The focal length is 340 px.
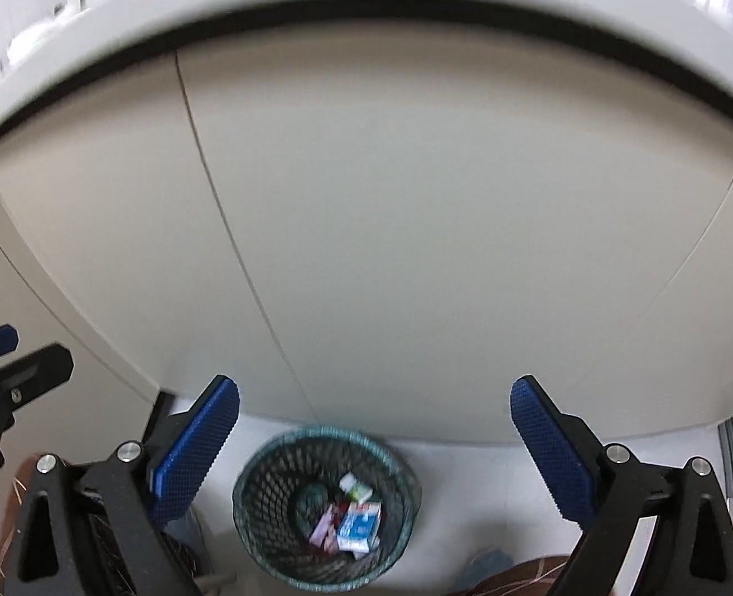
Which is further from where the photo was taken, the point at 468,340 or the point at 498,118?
the point at 468,340

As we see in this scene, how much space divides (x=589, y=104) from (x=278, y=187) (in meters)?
0.204

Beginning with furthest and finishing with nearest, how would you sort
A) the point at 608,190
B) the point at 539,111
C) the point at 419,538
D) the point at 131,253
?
the point at 419,538 → the point at 131,253 → the point at 608,190 → the point at 539,111

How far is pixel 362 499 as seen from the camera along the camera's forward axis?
64.6 centimetres

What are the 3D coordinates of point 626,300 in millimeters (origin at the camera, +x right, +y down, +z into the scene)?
(236, 4, 249)

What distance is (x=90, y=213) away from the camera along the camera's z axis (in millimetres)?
268

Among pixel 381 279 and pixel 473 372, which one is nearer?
pixel 381 279

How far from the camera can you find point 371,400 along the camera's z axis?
0.508 meters

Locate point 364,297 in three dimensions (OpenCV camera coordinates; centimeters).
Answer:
(-0.2, -0.1, 30.5)

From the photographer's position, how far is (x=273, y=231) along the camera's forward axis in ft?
0.846

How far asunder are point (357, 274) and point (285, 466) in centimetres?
46.4

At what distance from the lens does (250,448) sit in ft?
2.456

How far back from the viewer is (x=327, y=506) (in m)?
0.659

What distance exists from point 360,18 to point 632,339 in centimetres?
38.4

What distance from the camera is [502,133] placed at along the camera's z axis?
0.166 m

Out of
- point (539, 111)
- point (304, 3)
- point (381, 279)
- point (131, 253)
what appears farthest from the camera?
point (131, 253)

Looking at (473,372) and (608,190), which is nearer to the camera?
(608,190)

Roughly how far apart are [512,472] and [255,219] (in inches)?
30.19

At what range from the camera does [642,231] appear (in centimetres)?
19.0

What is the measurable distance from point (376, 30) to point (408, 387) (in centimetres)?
40.6

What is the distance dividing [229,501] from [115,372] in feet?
1.288

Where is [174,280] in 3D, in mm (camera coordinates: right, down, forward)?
(-212, -17, 337)

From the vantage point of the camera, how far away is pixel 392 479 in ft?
1.617
